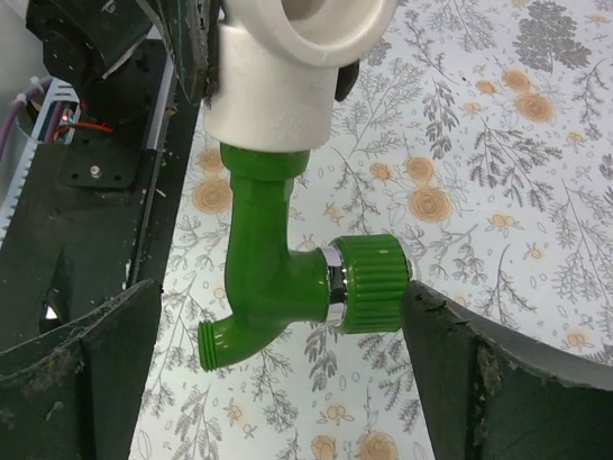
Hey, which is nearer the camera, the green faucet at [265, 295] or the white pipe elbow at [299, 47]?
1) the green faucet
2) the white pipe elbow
2)
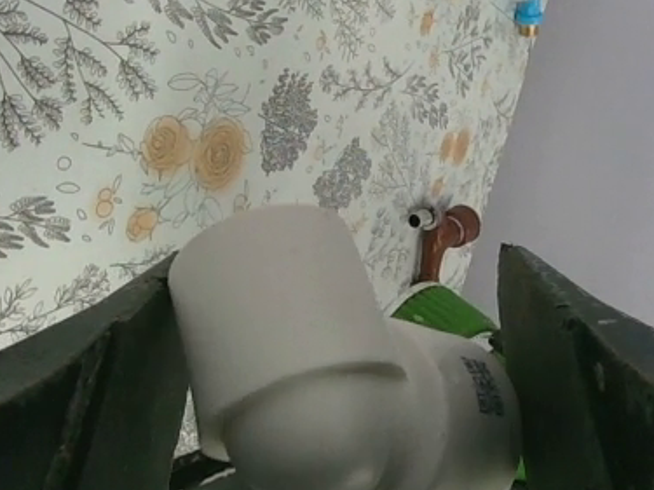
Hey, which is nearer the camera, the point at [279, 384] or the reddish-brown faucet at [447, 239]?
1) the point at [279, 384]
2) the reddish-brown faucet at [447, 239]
1)
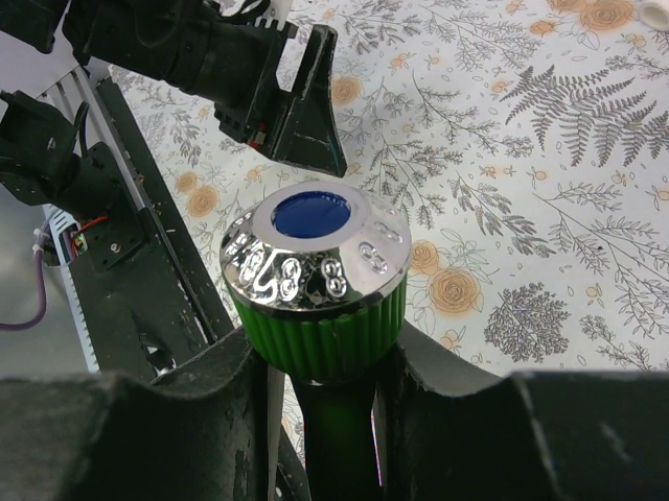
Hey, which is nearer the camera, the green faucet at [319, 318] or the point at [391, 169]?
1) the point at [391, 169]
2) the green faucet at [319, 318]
2)
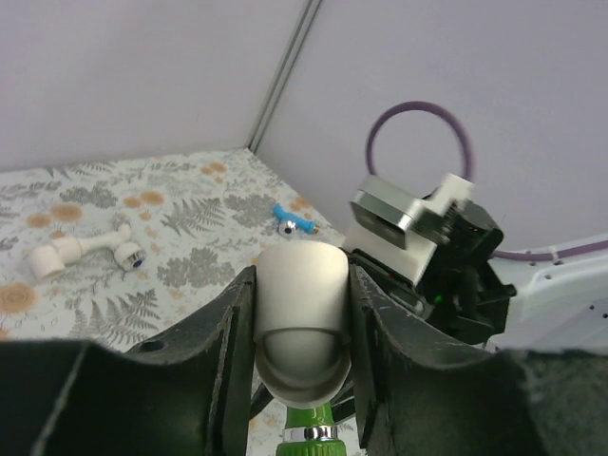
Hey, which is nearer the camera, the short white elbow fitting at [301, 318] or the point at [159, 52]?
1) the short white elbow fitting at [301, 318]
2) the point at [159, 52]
1)
